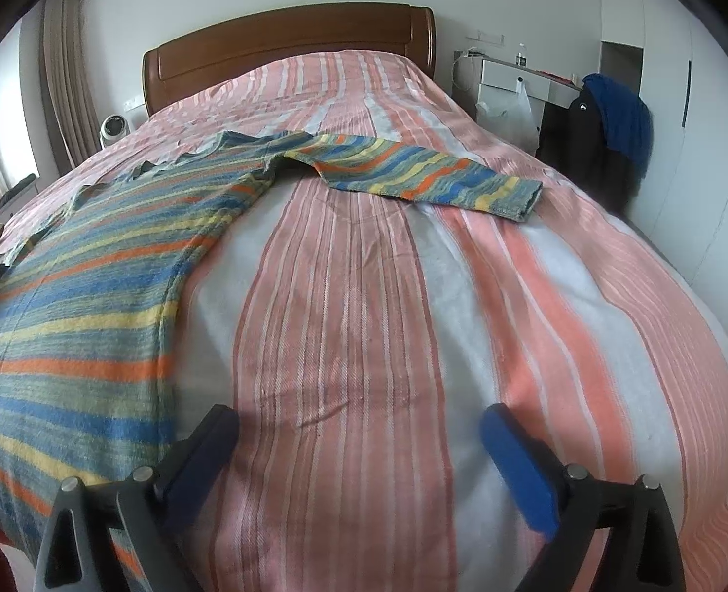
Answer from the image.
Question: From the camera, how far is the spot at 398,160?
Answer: ~10.9 inches

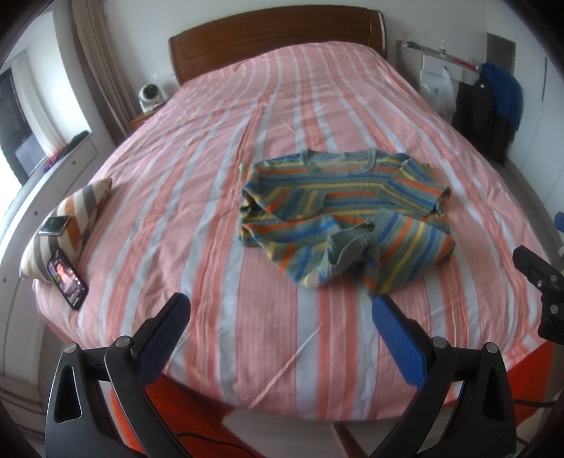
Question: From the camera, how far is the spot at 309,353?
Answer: ~9.6 inches

